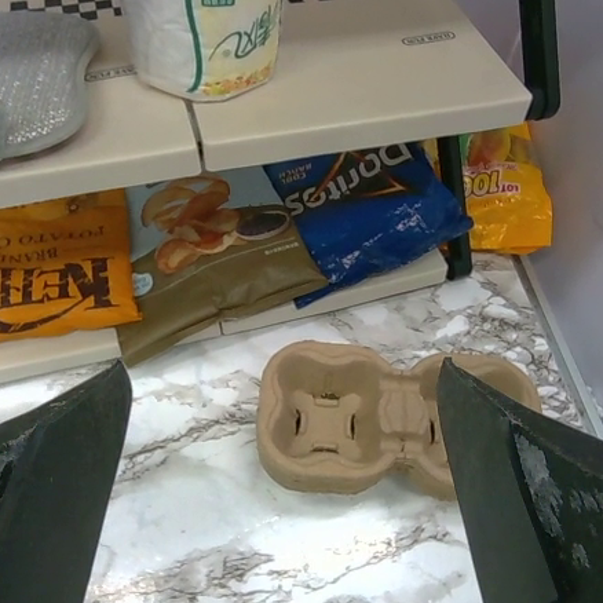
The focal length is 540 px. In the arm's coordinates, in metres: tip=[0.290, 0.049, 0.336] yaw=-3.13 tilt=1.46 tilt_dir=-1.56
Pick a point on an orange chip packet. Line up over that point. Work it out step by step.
Orange chip packet: pixel (44, 270)
Where the gripper would land: (282, 570)
Error right in the image ~ -0.212 m
Error up in the image ~ 0.227 m
Image right, in the arm's axes = (cos(yaw), sin(yaw)) = (cos(-3.13), sin(-3.13)) = (-1.000, -0.012)
Image up, in the arm's axes = (-sin(yaw), cos(yaw)) = (0.012, -1.000)
Move = error right * image right + error up * image up = -0.212 * (-1.000, -0.012) + 0.227 * (0.012, -1.000) = (0.215, -0.224) m
Target = tip + move = (0.290, 0.049) + (0.215, -0.224) = (0.505, -0.175) m
Length of the move = sqrt(0.215**2 + (-0.224)**2) = 0.310 m
Lined up before moving (within 0.02 m)? 0.310 >= 0.02, so no
